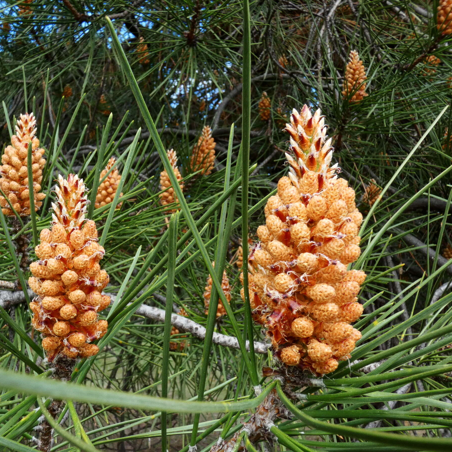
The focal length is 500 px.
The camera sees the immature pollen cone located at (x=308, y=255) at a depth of 0.151 meters.
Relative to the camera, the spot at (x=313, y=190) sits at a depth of 0.160 meters.
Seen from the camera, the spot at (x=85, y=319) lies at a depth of 0.176 meters.
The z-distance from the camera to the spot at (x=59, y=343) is 0.178 meters.
